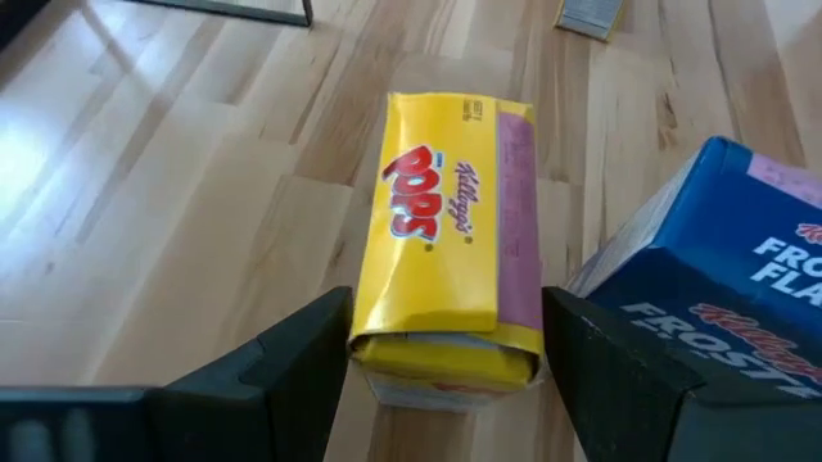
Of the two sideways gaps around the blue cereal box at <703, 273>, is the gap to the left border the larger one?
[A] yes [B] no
A
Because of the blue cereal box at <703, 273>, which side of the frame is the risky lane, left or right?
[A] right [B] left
A
